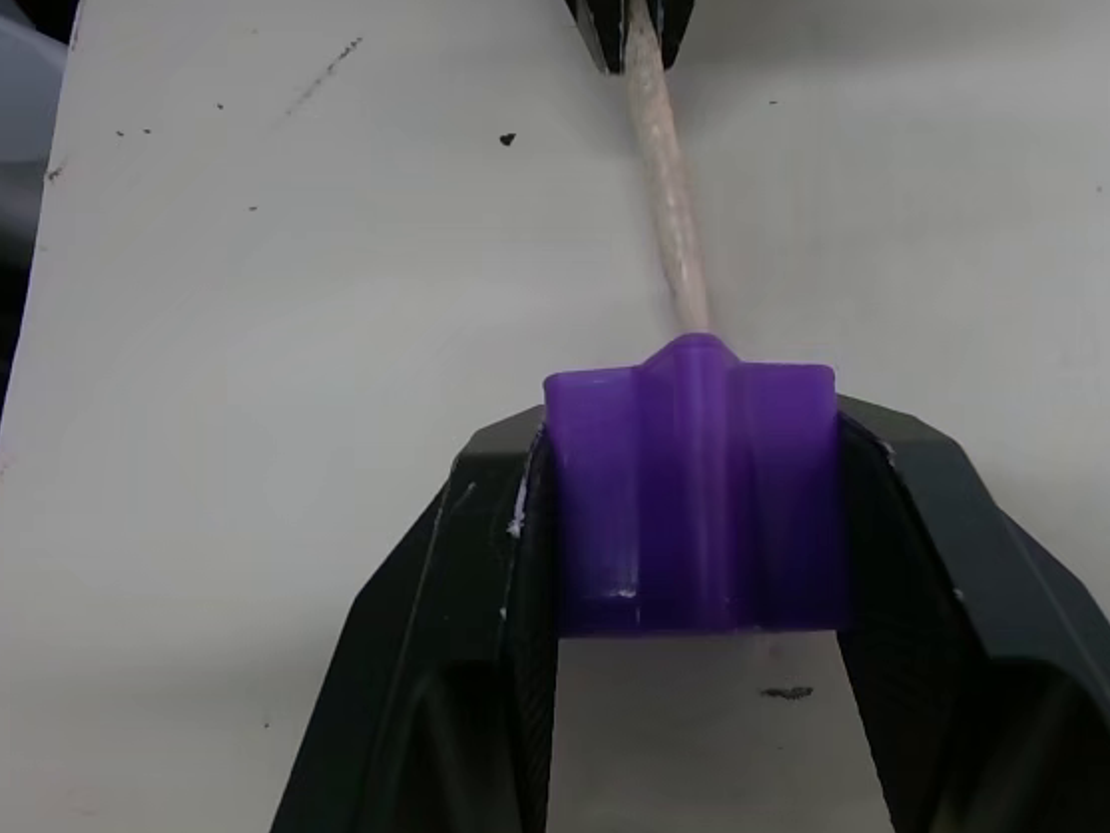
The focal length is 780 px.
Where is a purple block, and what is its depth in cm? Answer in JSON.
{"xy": [696, 453], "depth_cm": 8.0}
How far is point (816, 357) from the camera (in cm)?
10.6
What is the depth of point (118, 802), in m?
0.09
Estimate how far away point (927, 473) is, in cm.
6.9
